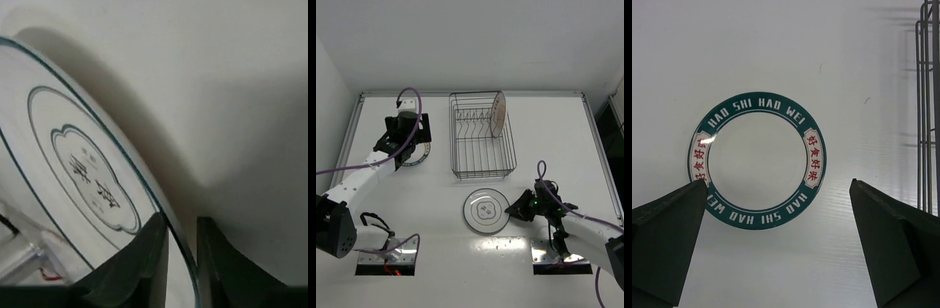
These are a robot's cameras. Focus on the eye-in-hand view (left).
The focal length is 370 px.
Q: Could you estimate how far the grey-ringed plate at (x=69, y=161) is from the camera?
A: approximately 221 mm
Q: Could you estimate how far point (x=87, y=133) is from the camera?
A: approximately 176 mm
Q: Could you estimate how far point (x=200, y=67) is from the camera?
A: approximately 103 mm
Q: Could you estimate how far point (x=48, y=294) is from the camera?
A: approximately 34 mm
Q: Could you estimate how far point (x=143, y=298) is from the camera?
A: approximately 66 mm
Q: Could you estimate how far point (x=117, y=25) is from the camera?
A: approximately 123 mm
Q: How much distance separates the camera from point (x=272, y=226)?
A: approximately 115 mm
